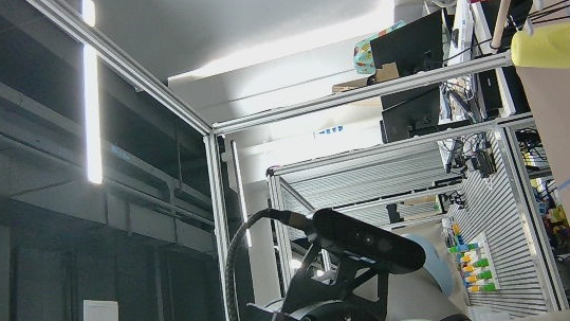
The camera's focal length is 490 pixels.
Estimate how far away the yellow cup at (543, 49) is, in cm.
77.0
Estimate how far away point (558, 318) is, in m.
1.67
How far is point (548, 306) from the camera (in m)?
1.77
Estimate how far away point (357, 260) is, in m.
0.35
